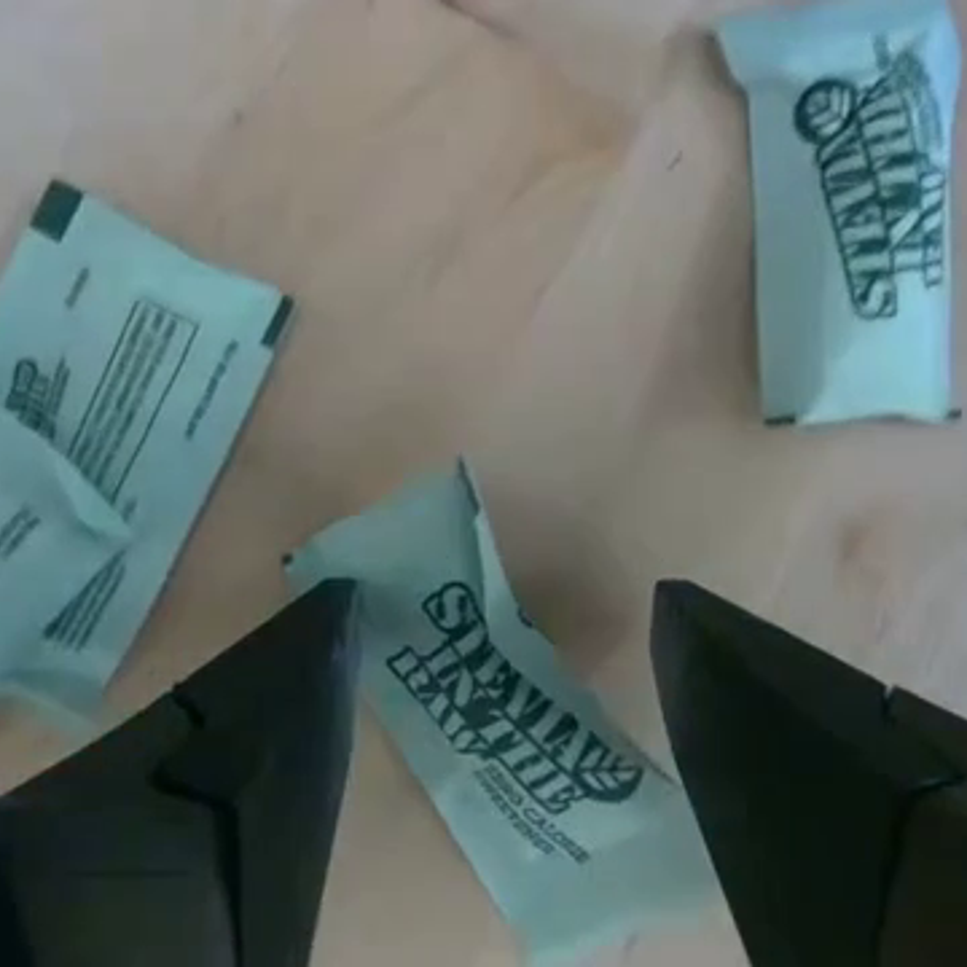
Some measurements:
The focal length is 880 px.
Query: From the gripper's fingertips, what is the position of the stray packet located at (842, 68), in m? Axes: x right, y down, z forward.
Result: (0.041, -0.072, 0.003)
